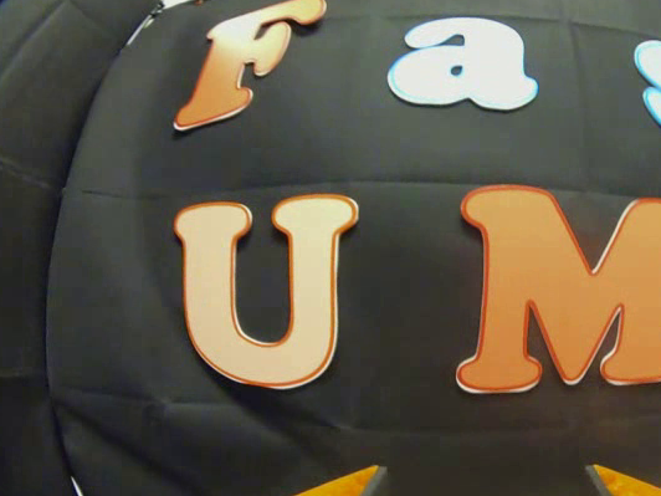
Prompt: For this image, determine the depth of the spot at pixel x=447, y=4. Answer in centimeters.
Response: The spot at pixel x=447, y=4 sits about 62.6 cm away.

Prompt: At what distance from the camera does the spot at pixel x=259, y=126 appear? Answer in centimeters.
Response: The spot at pixel x=259, y=126 sits about 67.7 cm away.

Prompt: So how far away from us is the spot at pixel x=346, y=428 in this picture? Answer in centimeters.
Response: About 56.6 cm from the camera.

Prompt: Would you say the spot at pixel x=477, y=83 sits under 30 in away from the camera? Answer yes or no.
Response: Yes

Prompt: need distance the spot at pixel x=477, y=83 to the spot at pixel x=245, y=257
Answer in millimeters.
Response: I get 490 mm.

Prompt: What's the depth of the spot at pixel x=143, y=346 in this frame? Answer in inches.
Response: The camera is 26.4 in from the spot at pixel x=143, y=346.

